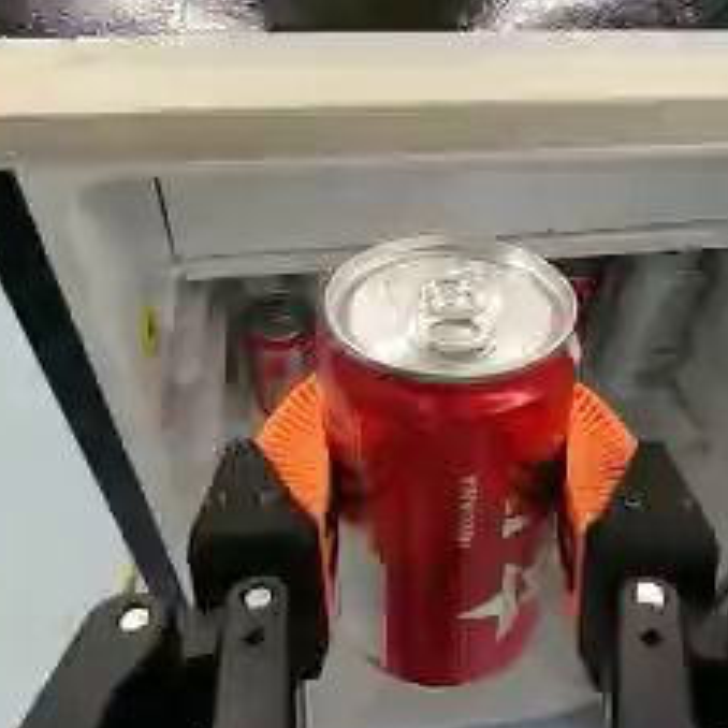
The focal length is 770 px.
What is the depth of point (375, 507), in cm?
17.7
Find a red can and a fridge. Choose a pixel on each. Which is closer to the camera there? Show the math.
Red can: pixel (452, 465), depth ≈ 16.6 cm
Fridge: pixel (484, 98), depth ≈ 26.9 cm
Comparison: 16.6 < 26.9
Closer: red can
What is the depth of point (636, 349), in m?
0.647
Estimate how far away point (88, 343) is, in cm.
32.4
